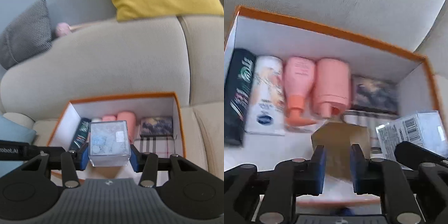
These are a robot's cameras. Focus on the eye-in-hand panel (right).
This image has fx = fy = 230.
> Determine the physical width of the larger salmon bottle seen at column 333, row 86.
around 53 mm
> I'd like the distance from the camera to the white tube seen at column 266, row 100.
around 303 mm
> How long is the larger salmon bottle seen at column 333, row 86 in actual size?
around 83 mm
